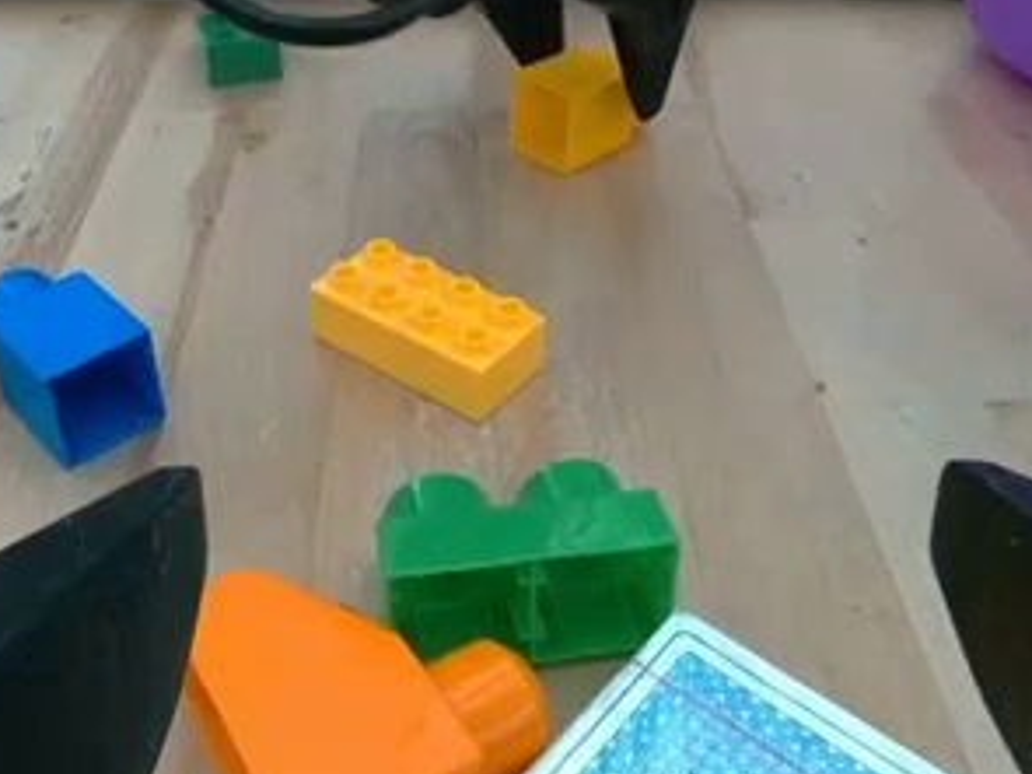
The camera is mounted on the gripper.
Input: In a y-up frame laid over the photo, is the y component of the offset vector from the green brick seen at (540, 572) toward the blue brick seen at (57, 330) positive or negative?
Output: Positive
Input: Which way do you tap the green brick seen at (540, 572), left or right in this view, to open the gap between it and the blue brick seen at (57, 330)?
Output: Right
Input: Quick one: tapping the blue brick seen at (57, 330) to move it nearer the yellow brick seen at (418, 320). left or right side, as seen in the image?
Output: Left
